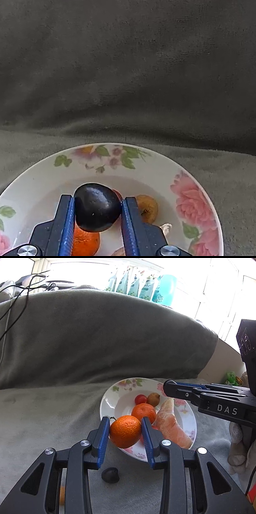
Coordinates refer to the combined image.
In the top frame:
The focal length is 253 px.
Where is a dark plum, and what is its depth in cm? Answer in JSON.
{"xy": [97, 212], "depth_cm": 11.3}
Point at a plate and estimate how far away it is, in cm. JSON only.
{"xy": [199, 209], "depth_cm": 16.4}
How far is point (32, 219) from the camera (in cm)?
20.1
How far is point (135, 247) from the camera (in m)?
0.083
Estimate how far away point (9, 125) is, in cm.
33.9
